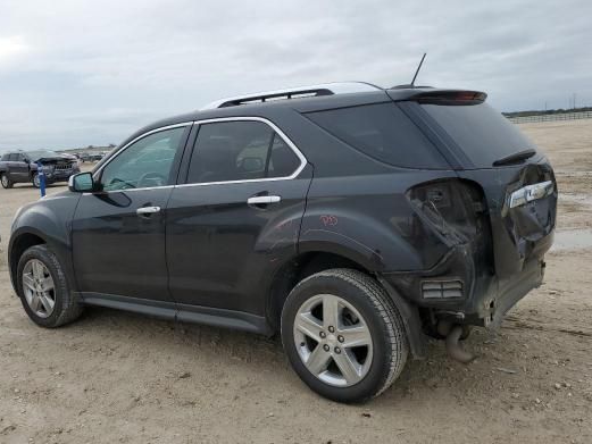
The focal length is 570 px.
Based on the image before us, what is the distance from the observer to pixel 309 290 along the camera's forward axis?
3335 millimetres

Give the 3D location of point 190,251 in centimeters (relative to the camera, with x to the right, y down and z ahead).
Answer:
(-73, 20, 392)

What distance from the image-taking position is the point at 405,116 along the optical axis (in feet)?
10.5

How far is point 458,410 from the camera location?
3.25 meters

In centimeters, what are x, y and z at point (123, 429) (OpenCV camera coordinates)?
(-99, 119, 325)

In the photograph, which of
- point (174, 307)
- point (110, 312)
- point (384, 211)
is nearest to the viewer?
point (384, 211)

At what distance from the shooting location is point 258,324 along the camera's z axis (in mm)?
3687

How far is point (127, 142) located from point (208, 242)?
126 cm

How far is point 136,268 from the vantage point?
4.27 m

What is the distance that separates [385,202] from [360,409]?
1.23 meters

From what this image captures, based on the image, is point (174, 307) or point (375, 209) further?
point (174, 307)

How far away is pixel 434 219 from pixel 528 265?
3.00 ft

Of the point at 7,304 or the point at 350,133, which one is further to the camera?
the point at 7,304

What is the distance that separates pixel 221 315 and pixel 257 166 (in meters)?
1.04

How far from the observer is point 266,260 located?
3528mm

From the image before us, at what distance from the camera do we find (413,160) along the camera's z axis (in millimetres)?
3083

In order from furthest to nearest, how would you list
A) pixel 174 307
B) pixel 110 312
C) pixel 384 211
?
pixel 110 312 > pixel 174 307 > pixel 384 211

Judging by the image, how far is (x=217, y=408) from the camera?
344 centimetres

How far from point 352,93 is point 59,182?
23228 mm

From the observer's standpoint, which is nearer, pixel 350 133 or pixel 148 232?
pixel 350 133

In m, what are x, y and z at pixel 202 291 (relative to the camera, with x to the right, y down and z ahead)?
(-0.64, 0.48, 3.90)

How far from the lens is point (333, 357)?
3.33m

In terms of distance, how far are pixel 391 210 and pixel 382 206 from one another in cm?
6
